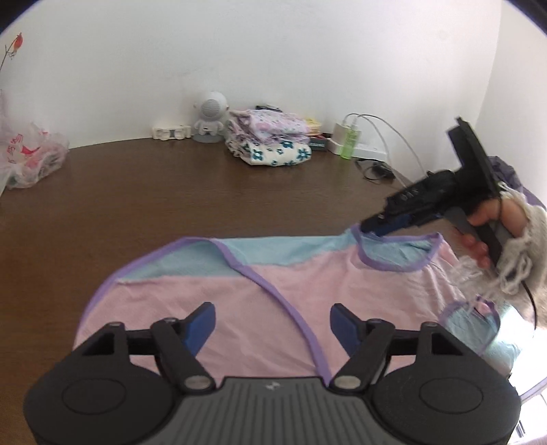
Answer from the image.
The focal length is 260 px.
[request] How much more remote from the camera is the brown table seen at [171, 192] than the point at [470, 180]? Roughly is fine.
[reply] about 0.17 meters
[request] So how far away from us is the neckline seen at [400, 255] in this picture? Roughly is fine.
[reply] about 0.36 meters
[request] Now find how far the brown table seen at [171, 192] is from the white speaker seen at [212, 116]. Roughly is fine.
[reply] about 0.29 meters
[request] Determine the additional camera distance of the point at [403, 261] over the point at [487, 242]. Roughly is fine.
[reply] about 0.14 meters
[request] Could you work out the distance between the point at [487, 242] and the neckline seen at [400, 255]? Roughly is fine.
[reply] about 0.16 meters
